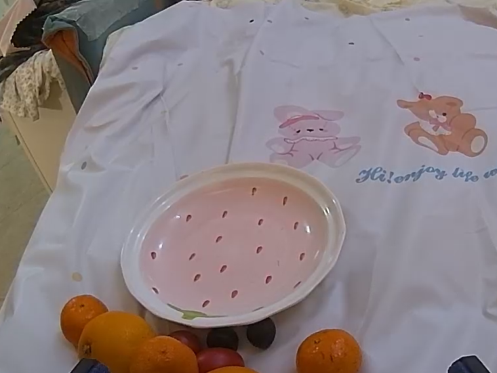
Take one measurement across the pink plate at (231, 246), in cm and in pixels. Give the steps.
Actual size ~ 20.0 cm
Edge pixels: (122, 277), (343, 214)
Size in pixels = sqrt((343 - 122)**2 + (277 - 214)**2) = 230 px
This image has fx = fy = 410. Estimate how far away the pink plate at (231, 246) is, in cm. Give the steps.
Depth = focal length * actual size / size in pixels = 410 * 20.0 / 230 = 35.7 cm
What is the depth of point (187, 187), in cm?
41.2
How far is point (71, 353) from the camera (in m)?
0.291
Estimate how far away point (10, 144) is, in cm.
188.6
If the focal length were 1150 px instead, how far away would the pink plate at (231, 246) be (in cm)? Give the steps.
Depth = focal length * actual size / size in pixels = 1150 * 20.0 / 230 = 100.0 cm
